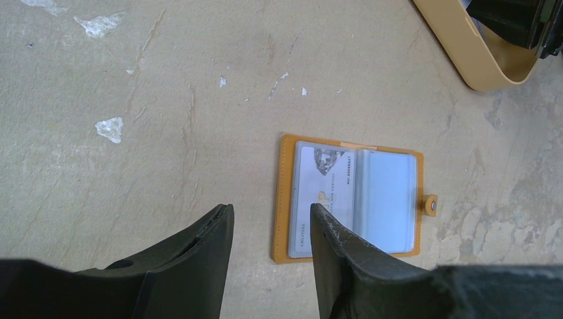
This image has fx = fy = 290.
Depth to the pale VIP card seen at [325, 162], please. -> 24.2 centimeters.
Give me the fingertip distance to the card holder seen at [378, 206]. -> 14.7 centimeters.
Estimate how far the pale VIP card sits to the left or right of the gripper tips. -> Right: 4.2 centimeters.
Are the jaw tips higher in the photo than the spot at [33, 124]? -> No.
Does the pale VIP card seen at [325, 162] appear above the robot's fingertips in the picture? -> Yes.
